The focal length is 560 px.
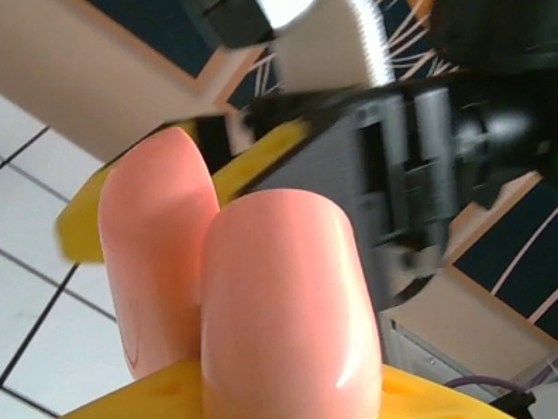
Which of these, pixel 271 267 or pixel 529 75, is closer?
pixel 271 267

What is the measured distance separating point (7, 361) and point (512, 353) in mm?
657

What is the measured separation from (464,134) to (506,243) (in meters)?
0.540

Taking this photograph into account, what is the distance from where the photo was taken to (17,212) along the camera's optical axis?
0.452 m

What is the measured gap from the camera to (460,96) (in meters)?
0.216

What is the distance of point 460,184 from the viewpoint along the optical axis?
0.697 feet

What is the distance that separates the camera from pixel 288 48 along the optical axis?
202mm

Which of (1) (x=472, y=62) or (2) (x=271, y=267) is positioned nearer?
(2) (x=271, y=267)

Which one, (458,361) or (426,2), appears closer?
(426,2)

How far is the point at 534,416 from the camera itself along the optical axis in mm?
405

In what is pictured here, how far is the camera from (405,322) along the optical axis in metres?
0.755

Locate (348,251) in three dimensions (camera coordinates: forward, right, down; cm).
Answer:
(7.1, 0.9, 0.5)

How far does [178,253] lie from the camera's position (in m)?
0.081

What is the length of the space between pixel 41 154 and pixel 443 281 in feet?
1.653

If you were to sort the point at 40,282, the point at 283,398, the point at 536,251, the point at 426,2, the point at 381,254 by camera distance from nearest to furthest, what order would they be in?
the point at 283,398, the point at 381,254, the point at 40,282, the point at 426,2, the point at 536,251

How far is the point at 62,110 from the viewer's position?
62.6 centimetres

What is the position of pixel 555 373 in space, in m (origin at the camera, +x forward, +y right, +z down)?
(0.740, 0.364, 0.214)

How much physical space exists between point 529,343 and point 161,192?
79.5cm

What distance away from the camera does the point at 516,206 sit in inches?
26.67

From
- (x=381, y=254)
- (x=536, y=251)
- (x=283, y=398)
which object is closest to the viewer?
(x=283, y=398)

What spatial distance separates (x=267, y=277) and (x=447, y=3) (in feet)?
0.615

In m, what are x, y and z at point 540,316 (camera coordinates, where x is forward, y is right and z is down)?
(0.750, 0.349, 0.143)

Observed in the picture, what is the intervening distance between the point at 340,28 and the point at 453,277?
0.595 metres
